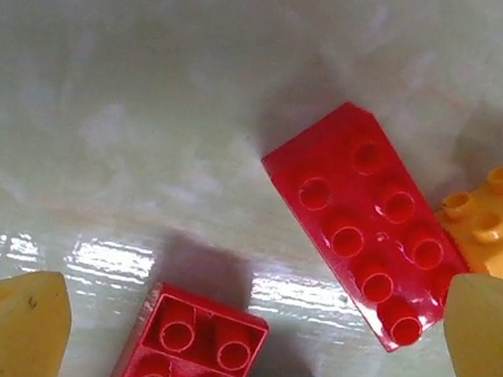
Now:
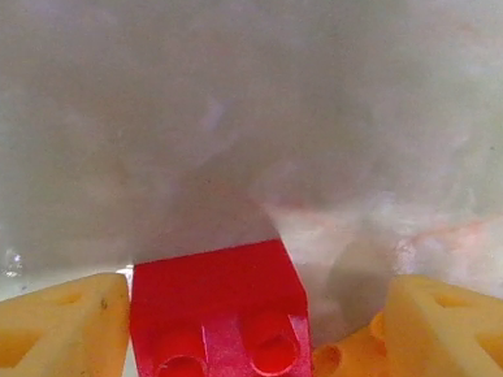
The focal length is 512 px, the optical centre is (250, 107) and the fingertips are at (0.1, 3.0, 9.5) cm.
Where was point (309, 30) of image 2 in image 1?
out of view
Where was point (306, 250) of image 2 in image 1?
[440, 121]
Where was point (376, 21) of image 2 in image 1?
out of view
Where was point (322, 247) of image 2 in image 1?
[451, 120]
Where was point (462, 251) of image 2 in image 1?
out of view
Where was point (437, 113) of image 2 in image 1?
out of view
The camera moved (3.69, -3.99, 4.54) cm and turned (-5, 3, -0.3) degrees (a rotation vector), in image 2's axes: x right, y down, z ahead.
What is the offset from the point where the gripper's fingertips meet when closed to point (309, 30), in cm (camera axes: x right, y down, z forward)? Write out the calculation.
Match in image 1: out of view, so can't triangulate
Estimated depth ≈ 9.9 cm
Right of the camera = (x − centre x) × depth / focal length = (309 − 250) × 9.9 / 512 = 1.1 cm
Down from the camera = (y − centre y) × depth / focal length = (30 − 107) × 9.9 / 512 = -1.5 cm
From the fingertips = (right, down, depth) − fingertips = (1.1, -1.5, 9.9) − (0.1, 3.0, 9.5) = (1.0, -4.5, 0.4) cm
Would the fingertips close on that exact spot? no
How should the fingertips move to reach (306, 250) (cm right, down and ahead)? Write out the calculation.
Match in image 1: (440, 121)
Lens distortion: small
With the camera's turn undone = (440, 121) rotated by (5, -3, 0.3) degrees = (410, 77)
Disparity in y = 77 − 250 = -173 px
Pixels from centre = 77 − 107 = -30 px
Depth = (focal length × move down − pixels from centre × move ahead) / disparity = (512 × (-3.99) − (-30) × 4.54) / (-173) = (-2042.88 − (-136.2)) / (-173) = -1906.68 / (-173) = 11.0 cm
Right of the camera = (x − centre x) × depth / focal length = (306 − 250) × 11.0 / 512 = 1.2 cm
Down from the camera = (y − centre y) × depth / focal length = (250 − 107) × 11.0 / 512 = 3.1 cm
From the fingertips = (right, down, depth) − fingertips = (1.2, 3.1, 11.0) − (0.1, 3.0, 9.5) = (1.1, 0.1, 1.5) cm
Would the fingertips close on that exact spot? maybe
